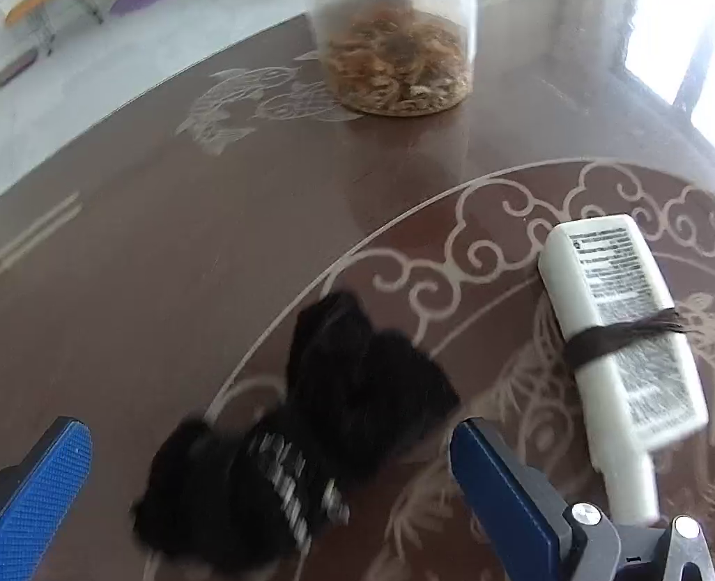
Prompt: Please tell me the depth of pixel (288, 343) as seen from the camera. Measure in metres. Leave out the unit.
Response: 0.153

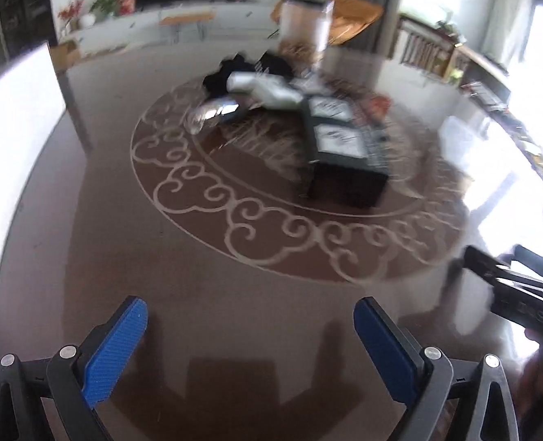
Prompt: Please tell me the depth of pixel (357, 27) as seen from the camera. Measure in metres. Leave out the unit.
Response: 1.550

